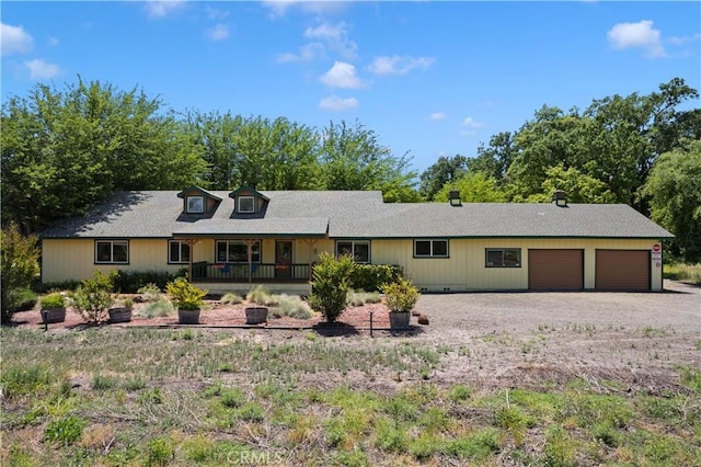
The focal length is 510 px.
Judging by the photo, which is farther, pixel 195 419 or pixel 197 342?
pixel 197 342

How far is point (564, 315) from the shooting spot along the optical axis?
1580 centimetres

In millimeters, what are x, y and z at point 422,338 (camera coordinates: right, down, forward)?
(1710, 2493, 12234)

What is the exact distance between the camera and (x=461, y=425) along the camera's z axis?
6.57 m

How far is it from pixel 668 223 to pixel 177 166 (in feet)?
95.4

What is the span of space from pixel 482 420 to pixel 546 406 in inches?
41.9

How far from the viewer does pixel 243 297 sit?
20.2 m

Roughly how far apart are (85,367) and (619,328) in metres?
12.4

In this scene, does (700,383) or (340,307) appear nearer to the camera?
(700,383)

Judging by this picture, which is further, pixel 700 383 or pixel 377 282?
pixel 377 282

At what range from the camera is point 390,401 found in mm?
7336

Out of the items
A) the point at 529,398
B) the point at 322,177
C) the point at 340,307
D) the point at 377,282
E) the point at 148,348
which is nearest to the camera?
the point at 529,398

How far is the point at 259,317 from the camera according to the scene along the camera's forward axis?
14.0m

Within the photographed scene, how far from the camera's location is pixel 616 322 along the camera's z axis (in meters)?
14.2

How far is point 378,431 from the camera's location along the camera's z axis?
20.8 feet

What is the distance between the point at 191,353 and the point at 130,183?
2207 centimetres

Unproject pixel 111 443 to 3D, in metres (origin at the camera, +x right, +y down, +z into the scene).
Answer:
(-2.81, 2.46, 6.03)

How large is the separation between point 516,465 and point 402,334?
23.1 feet

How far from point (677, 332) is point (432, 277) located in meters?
11.5

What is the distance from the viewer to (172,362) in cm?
973

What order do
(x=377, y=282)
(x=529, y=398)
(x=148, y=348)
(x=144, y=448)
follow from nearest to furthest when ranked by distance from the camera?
(x=144, y=448)
(x=529, y=398)
(x=148, y=348)
(x=377, y=282)

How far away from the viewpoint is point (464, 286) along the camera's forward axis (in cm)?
2339

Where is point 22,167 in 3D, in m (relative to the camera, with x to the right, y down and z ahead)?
(-15.74, -3.18, 24.62)
